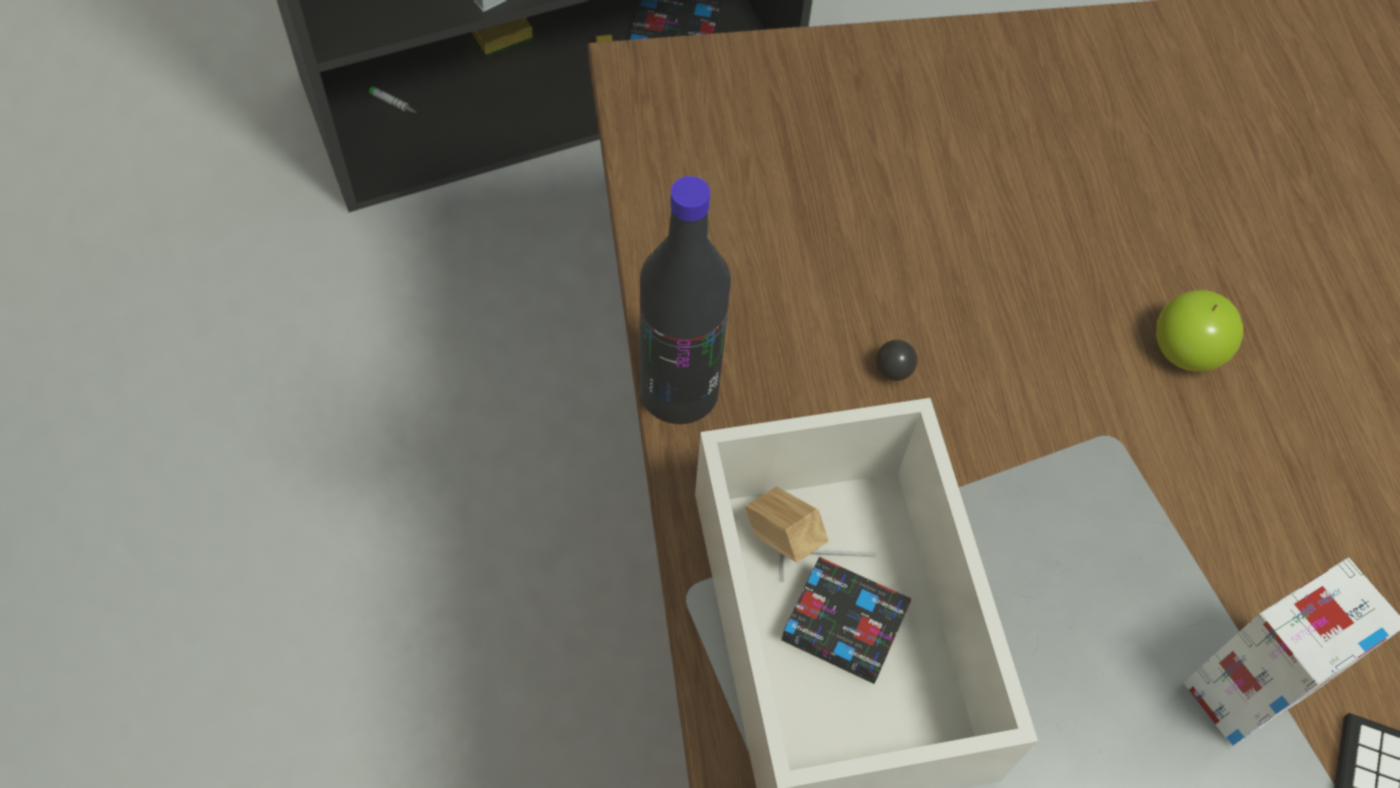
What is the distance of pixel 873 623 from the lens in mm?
1163

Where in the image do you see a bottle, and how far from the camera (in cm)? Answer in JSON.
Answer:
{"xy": [683, 312], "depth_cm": 112.4}

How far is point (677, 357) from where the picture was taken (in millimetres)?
1183

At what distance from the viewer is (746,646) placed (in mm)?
1059

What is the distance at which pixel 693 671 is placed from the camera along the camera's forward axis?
116.8cm

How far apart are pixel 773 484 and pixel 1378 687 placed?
551 millimetres

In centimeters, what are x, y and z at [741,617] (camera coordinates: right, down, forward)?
(3.2, 17.4, 106.6)

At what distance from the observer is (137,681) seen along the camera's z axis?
1.80 meters

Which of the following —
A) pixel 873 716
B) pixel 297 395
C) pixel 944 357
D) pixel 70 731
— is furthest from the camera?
pixel 297 395

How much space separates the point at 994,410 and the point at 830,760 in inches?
14.93

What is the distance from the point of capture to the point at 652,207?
1412mm

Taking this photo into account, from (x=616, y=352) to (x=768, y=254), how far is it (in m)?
0.73

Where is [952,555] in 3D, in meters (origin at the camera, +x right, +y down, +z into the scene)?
(0.209, 0.134, 1.135)

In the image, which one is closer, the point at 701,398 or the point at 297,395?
the point at 701,398

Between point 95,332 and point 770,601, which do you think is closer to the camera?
point 770,601

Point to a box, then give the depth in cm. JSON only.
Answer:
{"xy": [846, 620], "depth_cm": 116.3}

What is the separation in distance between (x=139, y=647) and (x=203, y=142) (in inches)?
34.13

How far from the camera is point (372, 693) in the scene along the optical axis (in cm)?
180.7

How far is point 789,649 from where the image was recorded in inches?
46.35
